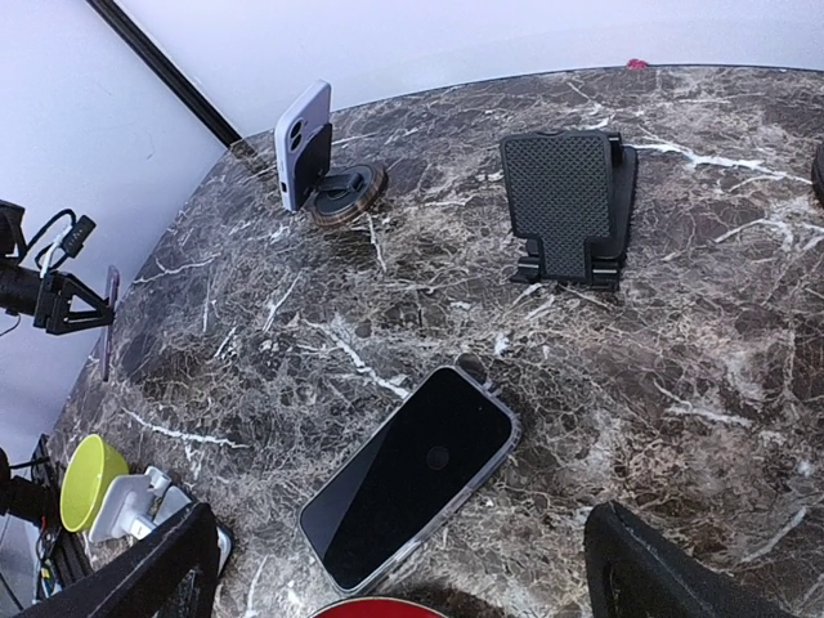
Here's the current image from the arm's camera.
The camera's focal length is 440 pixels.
(1) Is the gripper positioned left of the lavender phone at (x=303, y=144)?
Solution: No
(2) Is the round stand at (x=350, y=191) situated within 200 millimeters of the tips of the gripper's fingers, straight-line?
Solution: No
